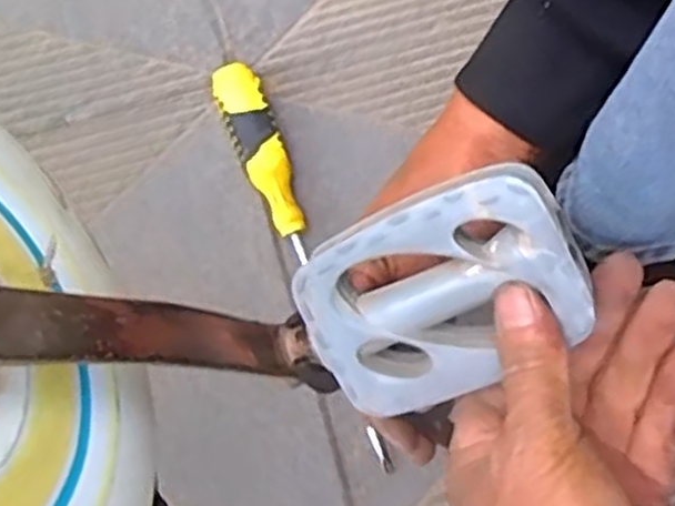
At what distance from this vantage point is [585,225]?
0.35 metres

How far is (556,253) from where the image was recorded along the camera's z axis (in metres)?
0.28

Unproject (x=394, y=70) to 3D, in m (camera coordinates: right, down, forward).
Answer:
(0.036, -0.115, 0.535)

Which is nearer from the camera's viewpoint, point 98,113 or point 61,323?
point 61,323

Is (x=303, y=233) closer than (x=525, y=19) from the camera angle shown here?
No

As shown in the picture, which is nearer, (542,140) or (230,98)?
(542,140)

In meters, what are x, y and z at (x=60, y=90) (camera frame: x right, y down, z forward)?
(-0.171, -0.101, 0.534)

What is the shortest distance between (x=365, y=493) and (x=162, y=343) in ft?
0.84

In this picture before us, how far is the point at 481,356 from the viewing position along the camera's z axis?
296 mm

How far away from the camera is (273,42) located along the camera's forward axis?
54.0cm

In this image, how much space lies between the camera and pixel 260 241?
1.671ft

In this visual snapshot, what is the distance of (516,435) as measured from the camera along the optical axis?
0.26m

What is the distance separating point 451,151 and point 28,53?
0.31m

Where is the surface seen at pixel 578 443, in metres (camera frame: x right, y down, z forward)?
(0.071, 0.056, 0.249)

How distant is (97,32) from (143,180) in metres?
0.10

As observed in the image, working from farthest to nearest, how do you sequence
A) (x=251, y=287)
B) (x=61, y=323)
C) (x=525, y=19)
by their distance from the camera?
(x=251, y=287), (x=525, y=19), (x=61, y=323)

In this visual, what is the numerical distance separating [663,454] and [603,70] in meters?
0.15

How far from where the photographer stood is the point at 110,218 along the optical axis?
515 millimetres

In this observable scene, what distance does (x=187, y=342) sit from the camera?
0.26 meters

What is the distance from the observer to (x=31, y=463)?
227mm

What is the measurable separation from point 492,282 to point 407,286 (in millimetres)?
31

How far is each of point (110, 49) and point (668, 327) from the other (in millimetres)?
386

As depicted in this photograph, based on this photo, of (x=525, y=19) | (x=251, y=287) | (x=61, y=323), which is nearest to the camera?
(x=61, y=323)
